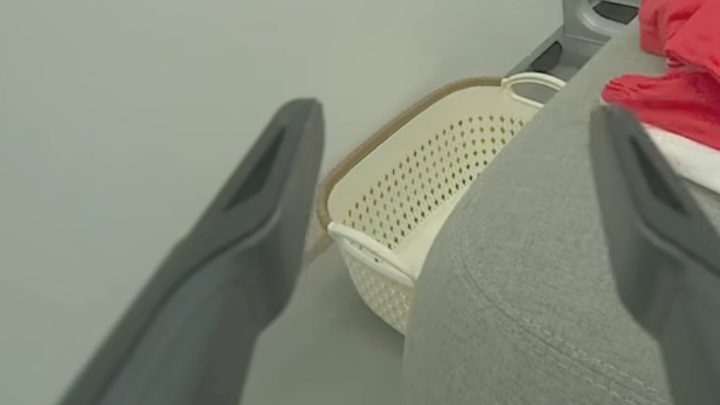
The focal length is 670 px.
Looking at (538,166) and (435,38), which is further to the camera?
(435,38)

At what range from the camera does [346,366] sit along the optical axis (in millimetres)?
658

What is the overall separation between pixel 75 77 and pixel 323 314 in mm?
334

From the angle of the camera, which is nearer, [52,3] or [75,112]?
[52,3]

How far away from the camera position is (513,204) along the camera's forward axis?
34.6 centimetres

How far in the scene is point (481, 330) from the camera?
31.9 centimetres

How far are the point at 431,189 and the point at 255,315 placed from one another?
70.9 centimetres

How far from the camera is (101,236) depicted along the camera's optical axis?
0.583 m

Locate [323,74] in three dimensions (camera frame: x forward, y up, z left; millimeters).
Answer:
(676, 130, 37)

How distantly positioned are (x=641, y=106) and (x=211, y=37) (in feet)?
1.261

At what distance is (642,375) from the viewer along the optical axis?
26.8 cm

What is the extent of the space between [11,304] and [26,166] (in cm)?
11.1

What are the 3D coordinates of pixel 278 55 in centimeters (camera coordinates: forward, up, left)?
(62.8, 13.9, 7.6)

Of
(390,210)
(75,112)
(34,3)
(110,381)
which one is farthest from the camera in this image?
(390,210)

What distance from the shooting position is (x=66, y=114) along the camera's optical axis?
20.65 inches

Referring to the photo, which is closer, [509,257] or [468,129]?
[509,257]

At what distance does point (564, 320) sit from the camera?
292mm

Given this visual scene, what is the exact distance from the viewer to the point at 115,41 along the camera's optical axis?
1.720 ft

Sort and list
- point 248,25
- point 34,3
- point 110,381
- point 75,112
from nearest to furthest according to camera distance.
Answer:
point 110,381 → point 34,3 → point 75,112 → point 248,25

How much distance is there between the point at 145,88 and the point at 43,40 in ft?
0.288

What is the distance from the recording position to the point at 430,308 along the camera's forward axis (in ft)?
1.151

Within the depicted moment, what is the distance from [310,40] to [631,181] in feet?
1.934

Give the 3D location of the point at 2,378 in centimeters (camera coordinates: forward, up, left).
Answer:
(57.6, -13.4, 27.7)
